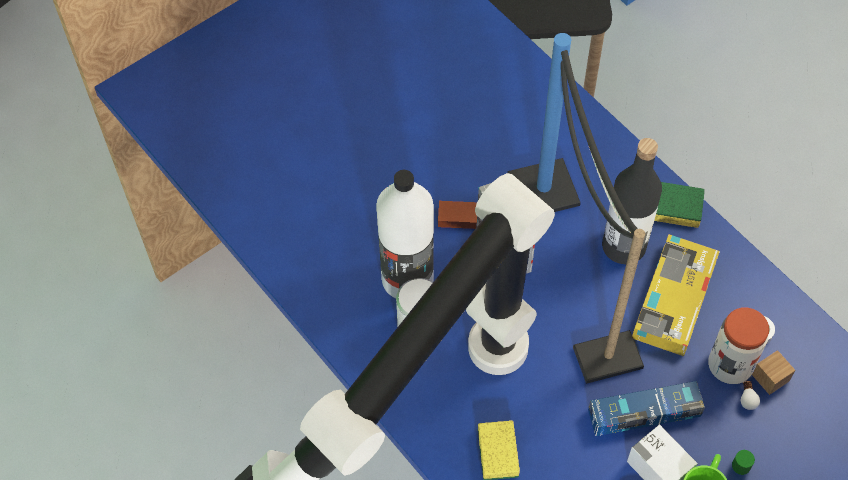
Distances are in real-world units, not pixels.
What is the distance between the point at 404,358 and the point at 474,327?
0.462m

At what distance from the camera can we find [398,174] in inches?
79.74

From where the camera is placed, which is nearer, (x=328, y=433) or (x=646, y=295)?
(x=328, y=433)

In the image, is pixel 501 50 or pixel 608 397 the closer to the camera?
pixel 608 397

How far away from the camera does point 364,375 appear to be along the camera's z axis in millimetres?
1750

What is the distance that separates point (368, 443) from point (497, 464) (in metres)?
0.431

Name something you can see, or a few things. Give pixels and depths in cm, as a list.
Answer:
- block (773, 372): 215.1 cm
- box (660, 457): 206.0 cm

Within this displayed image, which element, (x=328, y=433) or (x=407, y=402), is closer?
(x=328, y=433)

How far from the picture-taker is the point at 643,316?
2.208 metres

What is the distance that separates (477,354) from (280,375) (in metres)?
0.941

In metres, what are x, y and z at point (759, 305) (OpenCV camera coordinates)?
(0.560, 0.109, 2.259)

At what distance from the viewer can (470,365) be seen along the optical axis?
220.8 centimetres

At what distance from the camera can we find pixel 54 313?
122.14 inches

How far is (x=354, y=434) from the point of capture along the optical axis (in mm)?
1702

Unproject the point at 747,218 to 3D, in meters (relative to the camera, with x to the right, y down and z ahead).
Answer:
(0.768, -0.051, 3.215)

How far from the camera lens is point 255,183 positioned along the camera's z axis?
238.9 centimetres

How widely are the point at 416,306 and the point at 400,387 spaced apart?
11.2 centimetres

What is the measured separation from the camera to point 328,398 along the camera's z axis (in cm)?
172.8
